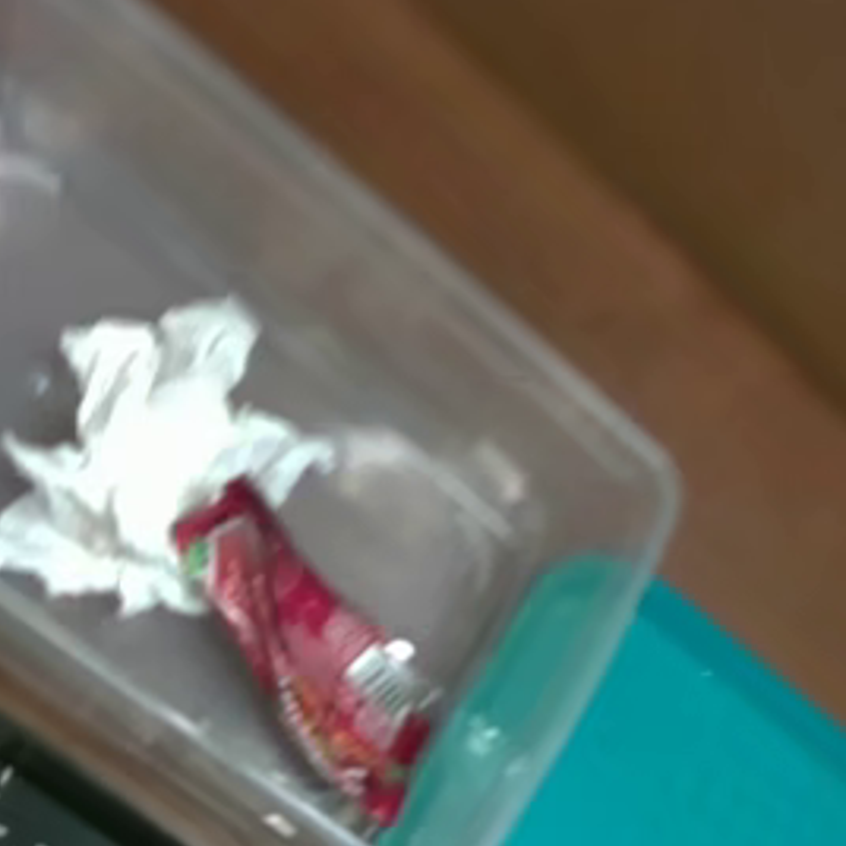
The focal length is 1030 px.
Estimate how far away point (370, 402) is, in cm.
45.3
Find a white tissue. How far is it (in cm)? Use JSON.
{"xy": [165, 443], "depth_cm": 36.1}
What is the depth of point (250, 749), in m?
0.39
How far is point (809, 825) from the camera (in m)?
0.50
